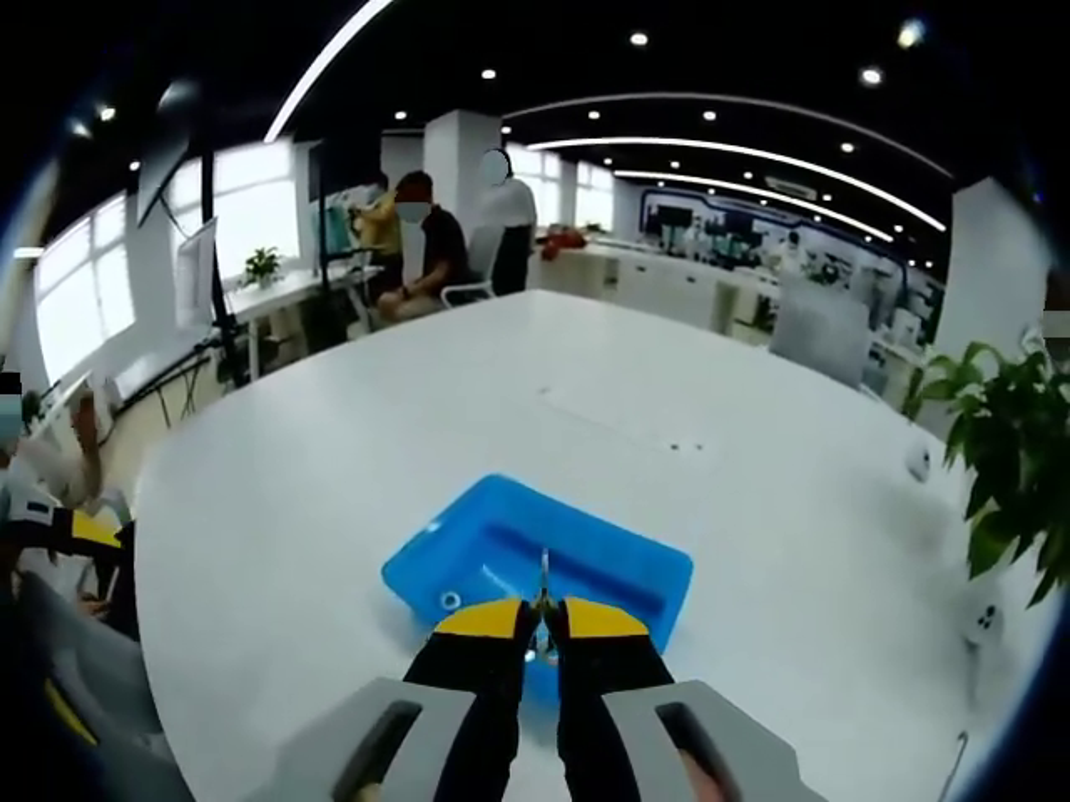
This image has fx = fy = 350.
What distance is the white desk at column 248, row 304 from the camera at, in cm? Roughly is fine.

Depth: 141 cm.

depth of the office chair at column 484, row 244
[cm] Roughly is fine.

Estimated at 191 cm.

